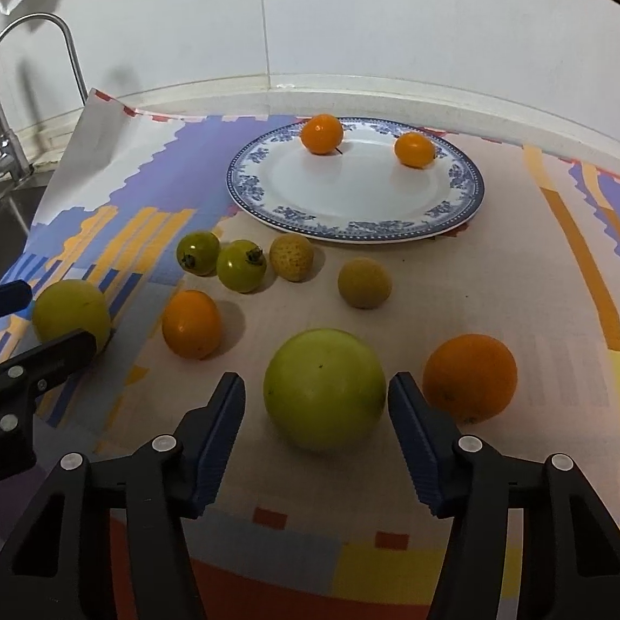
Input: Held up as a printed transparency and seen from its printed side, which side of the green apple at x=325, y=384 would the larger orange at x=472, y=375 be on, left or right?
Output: Right
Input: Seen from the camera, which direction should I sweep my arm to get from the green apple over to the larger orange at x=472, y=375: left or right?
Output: Right
